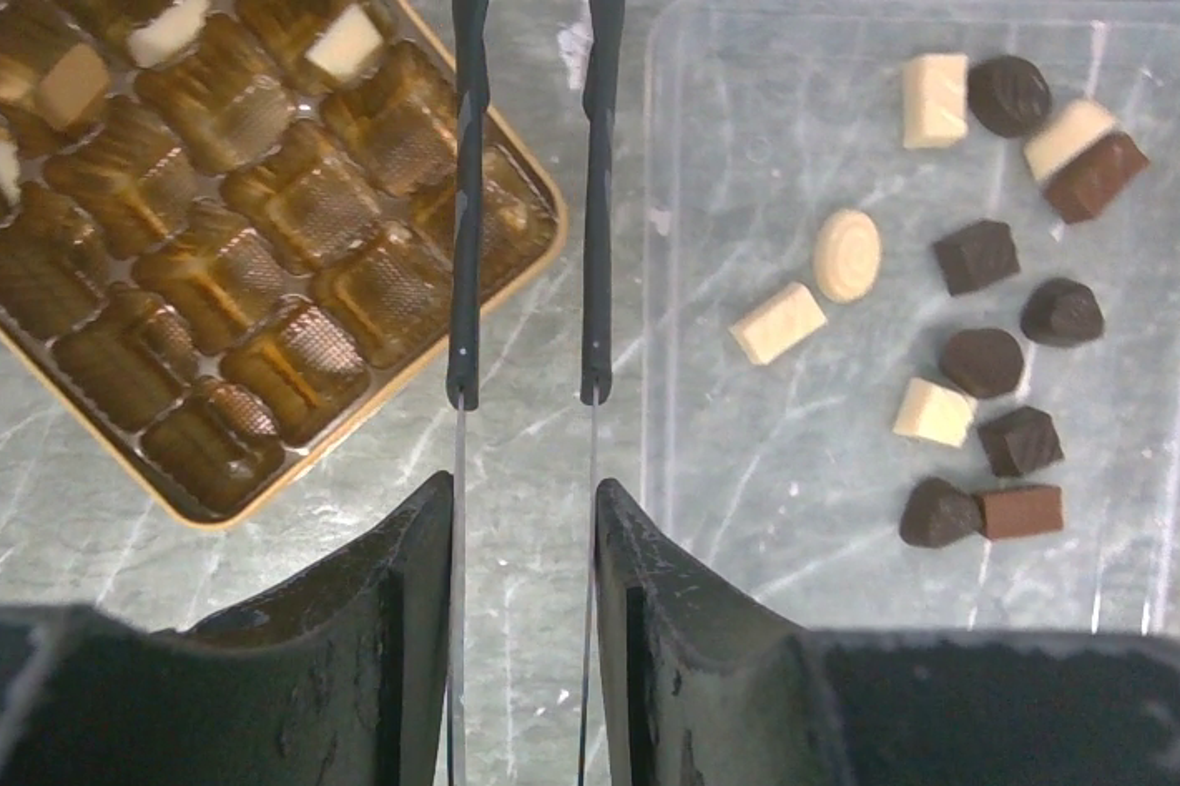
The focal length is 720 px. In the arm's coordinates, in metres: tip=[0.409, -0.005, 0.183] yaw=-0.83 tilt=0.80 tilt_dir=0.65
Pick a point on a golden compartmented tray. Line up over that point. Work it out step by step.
Golden compartmented tray: at (162, 167)
Where the gripper would land: (512, 409)
Gap right in the image: about -0.138 m
Gap up in the image: about 0.098 m
Image right, in the arm's axes = (cos(yaw), sin(yaw)) = (cos(-0.83), sin(-0.83)) = (0.675, -0.738)
Image up, in the arm's axes = (-sin(yaw), cos(yaw)) = (0.738, 0.675)
Move = gap right * image right + gap up * image up = -0.138 * (0.675, -0.738) + 0.098 * (0.738, 0.675) = (-0.021, 0.168) m
Goal = tip + move = (0.409, -0.005) + (-0.021, 0.168) = (0.388, 0.163) m
Length of the move = sqrt((-0.021)^2 + 0.168^2) = 0.169 m
Lined up to begin with (within 0.02 m)? 0.169 >= 0.02, so no
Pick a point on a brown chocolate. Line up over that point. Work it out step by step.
Brown chocolate: at (1091, 181)
Where the gripper would land: (512, 409)
Gap right in the image: about 0.242 m
Gap up in the image: about 0.099 m
Image right, in the arm's axes = (cos(yaw), sin(yaw)) = (cos(-0.83), sin(-0.83)) = (0.675, -0.738)
Image up, in the arm's axes = (-sin(yaw), cos(yaw)) = (0.738, 0.675)
Move = gap right * image right + gap up * image up = 0.242 * (0.675, -0.738) + 0.099 * (0.738, 0.675) = (0.236, -0.112) m
Goal = tip + move = (0.409, -0.005) + (0.236, -0.112) = (0.645, -0.117) m
Length of the move = sqrt(0.236^2 + (-0.112)^2) = 0.261 m
Lined up to begin with (within 0.02 m)? 0.261 >= 0.02, so no
